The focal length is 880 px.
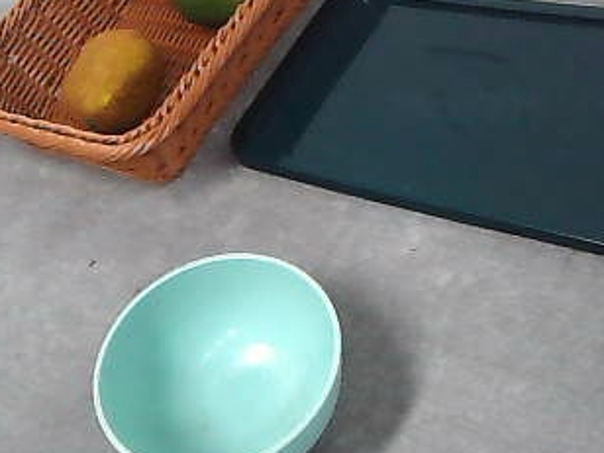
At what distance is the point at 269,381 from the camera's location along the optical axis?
448 millimetres

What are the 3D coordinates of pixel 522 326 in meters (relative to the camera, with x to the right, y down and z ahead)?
(0.105, 0.048, 0.435)

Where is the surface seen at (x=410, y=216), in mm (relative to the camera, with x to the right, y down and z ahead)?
(59, -5, 496)

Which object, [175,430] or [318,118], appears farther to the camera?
[318,118]

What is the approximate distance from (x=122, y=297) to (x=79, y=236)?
0.066m

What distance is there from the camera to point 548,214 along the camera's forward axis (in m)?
0.467

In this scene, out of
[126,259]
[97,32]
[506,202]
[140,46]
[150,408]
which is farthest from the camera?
[97,32]

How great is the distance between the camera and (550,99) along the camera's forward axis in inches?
20.37

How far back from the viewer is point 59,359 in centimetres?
49.6

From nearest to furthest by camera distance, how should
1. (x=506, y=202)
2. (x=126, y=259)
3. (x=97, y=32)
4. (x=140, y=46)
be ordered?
(x=506, y=202) → (x=126, y=259) → (x=140, y=46) → (x=97, y=32)

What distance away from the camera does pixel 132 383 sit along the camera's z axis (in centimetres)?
43.5

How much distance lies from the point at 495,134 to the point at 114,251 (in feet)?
0.762

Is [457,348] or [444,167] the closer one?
[457,348]

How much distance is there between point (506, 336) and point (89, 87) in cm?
30.4

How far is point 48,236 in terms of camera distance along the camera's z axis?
1.845 ft

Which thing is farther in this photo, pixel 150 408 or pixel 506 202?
pixel 506 202

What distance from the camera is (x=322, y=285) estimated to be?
483 mm

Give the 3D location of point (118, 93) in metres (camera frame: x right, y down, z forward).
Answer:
(-0.116, -0.085, 0.562)

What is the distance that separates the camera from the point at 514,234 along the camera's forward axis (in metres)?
0.469

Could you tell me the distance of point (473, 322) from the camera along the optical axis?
44.3cm

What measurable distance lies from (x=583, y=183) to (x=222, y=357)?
8.09 inches

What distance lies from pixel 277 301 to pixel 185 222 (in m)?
0.112

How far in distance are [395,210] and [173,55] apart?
21.8 cm
